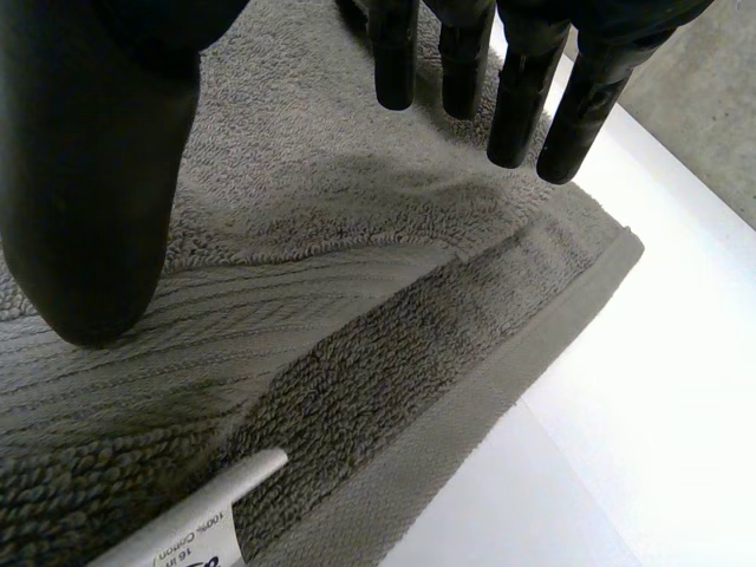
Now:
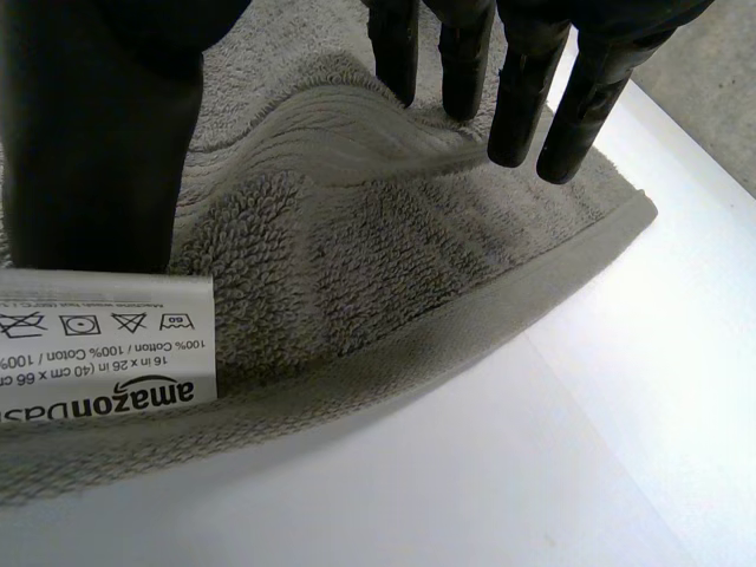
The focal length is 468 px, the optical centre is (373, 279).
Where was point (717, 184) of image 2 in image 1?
[713, 215]
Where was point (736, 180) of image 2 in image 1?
[733, 209]
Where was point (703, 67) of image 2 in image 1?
[696, 101]
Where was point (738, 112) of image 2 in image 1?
[732, 144]
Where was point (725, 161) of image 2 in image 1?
[722, 191]
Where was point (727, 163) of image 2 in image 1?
[723, 193]
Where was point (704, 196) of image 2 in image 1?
[699, 228]
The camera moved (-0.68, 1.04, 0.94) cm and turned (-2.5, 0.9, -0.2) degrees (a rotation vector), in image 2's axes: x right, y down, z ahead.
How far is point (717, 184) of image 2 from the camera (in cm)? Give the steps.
Same point in image 1: (713, 215)
Lens distortion: small
With the camera's turn undone = (713, 215) rotated by (2.5, -0.9, 0.2) degrees = (704, 196)
Parallax in x = 704 - 717 = -13 px
Pixels from centre = 704 - 373 = 331 px
Depth = (focal length × move right - pixels from centre × move ahead) / parallax = (468 × (-0.68) - 331 × 0.94) / (-13) = (-318.24 - 311.14) / (-13) = -629.38 / (-13) = 48.4 cm
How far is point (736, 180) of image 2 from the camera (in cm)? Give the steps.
Same point in image 1: (733, 209)
Lens distortion: small
With the camera's turn undone = (733, 209) rotated by (2.5, -0.9, 0.2) degrees = (724, 190)
Parallax in x = 724 - 736 = -12 px
Pixels from centre = 724 - 373 = 351 px
Depth = (focal length × move right - pixels from centre × move ahead) / parallax = (468 × (-0.68) - 351 × 0.94) / (-12) = (-318.24 - 329.94) / (-12) = -648.18 / (-12) = 54.0 cm
